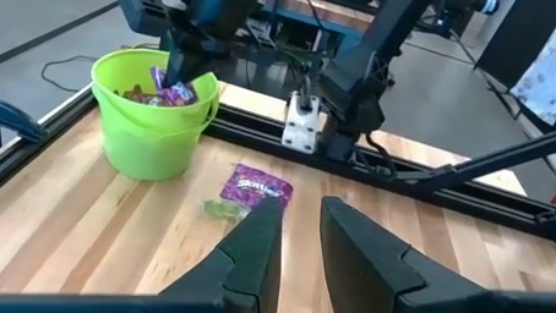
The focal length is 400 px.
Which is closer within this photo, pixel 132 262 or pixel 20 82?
pixel 132 262

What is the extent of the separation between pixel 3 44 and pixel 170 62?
2.622 metres

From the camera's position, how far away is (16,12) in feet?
9.203

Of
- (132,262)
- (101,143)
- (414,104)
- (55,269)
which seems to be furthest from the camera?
(414,104)

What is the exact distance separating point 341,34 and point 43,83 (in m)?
1.692

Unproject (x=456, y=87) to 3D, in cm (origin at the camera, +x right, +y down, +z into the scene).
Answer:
(174.7, -68.2, 390.9)

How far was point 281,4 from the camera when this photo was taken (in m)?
1.515

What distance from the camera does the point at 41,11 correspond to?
293.3 centimetres

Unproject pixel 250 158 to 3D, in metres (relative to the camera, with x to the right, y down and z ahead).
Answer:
(-0.041, 0.002, 0.581)

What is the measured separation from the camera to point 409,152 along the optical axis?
708 millimetres

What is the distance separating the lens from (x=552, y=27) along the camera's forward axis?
3488 mm

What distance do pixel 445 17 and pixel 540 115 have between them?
250.0 cm

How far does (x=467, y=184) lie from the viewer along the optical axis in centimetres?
63.9

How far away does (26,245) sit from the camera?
0.373 meters

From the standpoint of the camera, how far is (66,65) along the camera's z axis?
241.4 centimetres

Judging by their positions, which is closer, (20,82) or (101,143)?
(101,143)

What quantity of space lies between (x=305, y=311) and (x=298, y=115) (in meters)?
0.356

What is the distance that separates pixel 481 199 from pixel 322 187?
254mm

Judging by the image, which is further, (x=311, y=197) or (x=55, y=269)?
(x=311, y=197)

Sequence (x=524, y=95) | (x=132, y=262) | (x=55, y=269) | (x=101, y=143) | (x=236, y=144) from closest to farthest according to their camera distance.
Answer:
1. (x=55, y=269)
2. (x=132, y=262)
3. (x=101, y=143)
4. (x=236, y=144)
5. (x=524, y=95)

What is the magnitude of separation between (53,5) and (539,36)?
419.6 centimetres

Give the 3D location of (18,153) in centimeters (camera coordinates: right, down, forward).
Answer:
(-29.8, -0.4, 44.5)

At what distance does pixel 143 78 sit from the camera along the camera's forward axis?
52.7 cm
